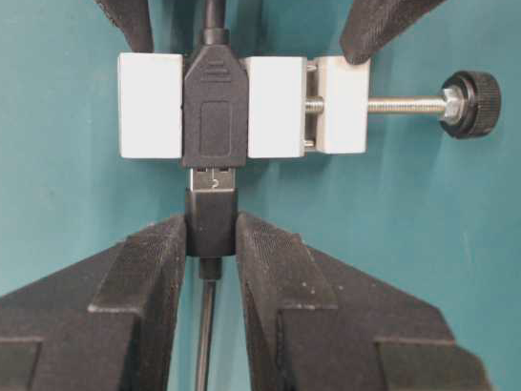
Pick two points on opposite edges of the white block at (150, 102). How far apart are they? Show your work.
Actual size ≈ 2.6 cm
Edge pixels: (150, 53), (150, 157)
Size in the image = 157 - 53 = 104 px
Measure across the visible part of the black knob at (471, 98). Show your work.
Actual size ≈ 1.7 cm
Edge pixels: (470, 137), (473, 71)
Size in the image = √((473 - 470)² + (137 - 71)²) = 66 px
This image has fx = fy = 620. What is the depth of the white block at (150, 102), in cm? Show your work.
Distance = focal length × actual size / size in the image = 620 × 2.6 / 104 = 15.5 cm
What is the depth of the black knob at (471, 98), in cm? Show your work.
Distance = focal length × actual size / size in the image = 620 × 1.7 / 66 = 16.0 cm
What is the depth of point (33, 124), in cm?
15.9
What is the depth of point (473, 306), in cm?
19.8
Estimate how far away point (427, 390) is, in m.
0.072
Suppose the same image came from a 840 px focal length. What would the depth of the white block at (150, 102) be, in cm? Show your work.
Distance = focal length × actual size / size in the image = 840 × 2.6 / 104 = 21.0 cm
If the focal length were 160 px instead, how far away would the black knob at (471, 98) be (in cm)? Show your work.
Distance = focal length × actual size / size in the image = 160 × 1.7 / 66 = 4.1 cm
